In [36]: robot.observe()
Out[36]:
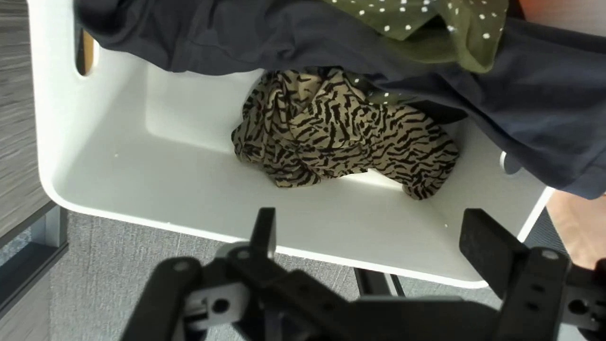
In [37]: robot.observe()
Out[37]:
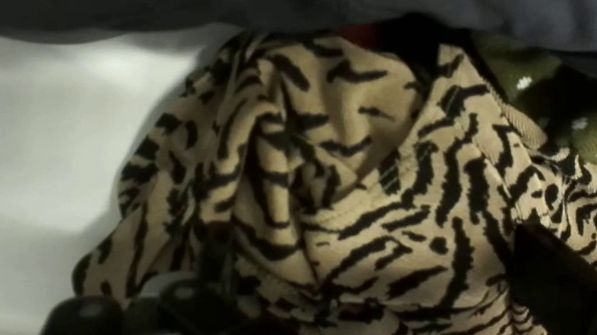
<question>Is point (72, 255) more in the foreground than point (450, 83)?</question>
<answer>No</answer>
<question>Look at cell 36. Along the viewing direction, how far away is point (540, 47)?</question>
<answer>Somewhere near 24.5cm.</answer>
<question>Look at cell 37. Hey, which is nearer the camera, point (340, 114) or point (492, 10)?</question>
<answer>Point (492, 10) sits closer.</answer>
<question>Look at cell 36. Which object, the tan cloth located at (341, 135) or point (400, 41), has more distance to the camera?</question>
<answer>That's the tan cloth located at (341, 135).</answer>
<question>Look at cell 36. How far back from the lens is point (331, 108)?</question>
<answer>33.1cm.</answer>
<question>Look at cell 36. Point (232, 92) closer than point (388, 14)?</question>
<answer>No</answer>
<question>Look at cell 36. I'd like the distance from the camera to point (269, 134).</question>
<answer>Roughly 35.7cm.</answer>
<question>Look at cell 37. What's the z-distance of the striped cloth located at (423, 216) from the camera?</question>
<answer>Its depth is about 14.5cm.</answer>
